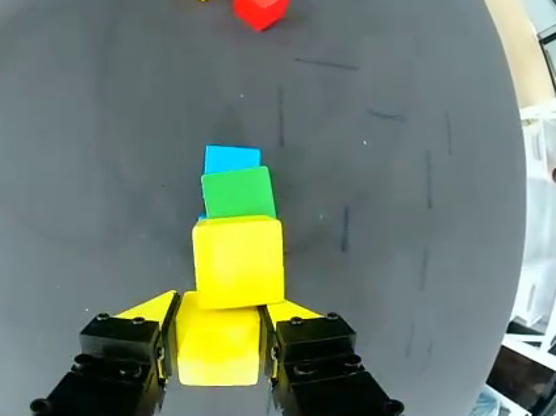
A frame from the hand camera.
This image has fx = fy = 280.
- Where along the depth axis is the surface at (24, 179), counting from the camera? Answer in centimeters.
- That's 14.2 centimeters.
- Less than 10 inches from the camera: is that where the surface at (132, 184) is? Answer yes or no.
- Yes
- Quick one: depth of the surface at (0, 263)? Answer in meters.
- Looks like 0.138 meters.
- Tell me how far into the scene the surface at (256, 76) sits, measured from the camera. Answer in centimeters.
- Its depth is about 17.6 centimeters.
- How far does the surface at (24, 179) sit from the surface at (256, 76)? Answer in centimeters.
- They're about 19.1 centimeters apart.
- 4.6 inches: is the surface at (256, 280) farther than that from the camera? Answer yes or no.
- No
